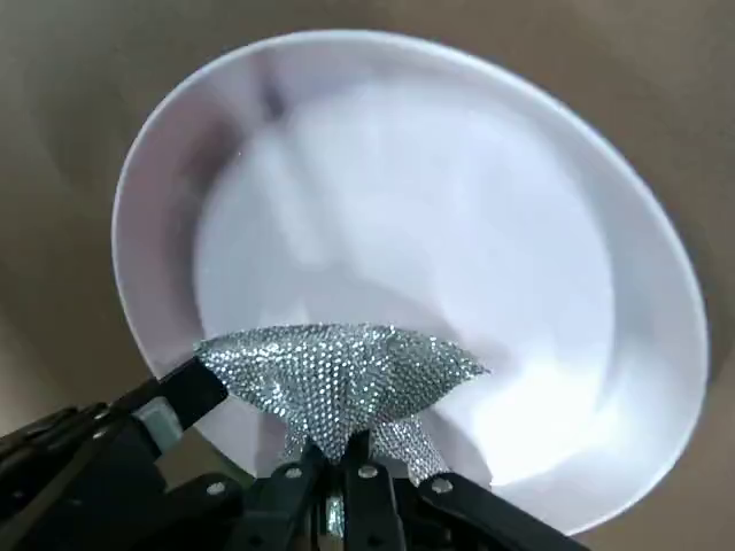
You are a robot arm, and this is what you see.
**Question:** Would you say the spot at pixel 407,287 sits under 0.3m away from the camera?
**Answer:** Yes

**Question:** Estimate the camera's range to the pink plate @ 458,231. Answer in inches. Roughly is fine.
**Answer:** 5in

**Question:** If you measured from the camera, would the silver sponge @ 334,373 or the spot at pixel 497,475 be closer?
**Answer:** The silver sponge @ 334,373

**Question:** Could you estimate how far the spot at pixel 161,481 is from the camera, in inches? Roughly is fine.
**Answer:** 6in

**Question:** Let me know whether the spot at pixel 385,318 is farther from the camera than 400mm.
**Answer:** No

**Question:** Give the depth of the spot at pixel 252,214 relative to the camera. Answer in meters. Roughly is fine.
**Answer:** 0.16m

